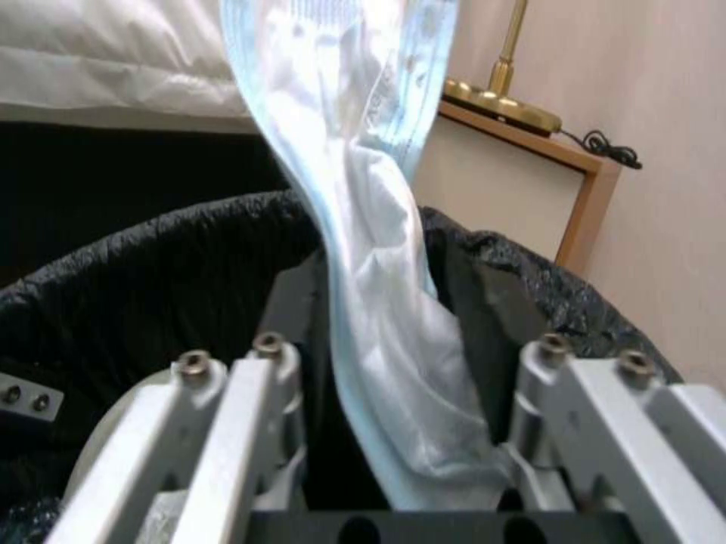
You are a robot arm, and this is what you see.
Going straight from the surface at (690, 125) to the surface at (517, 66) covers 35.3 centimetres.
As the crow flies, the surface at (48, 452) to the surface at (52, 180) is 42.5 centimetres.
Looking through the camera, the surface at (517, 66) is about 88.3 centimetres away.
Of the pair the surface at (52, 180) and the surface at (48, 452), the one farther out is the surface at (52, 180).
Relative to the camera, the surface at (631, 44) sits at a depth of 74.2 centimetres.
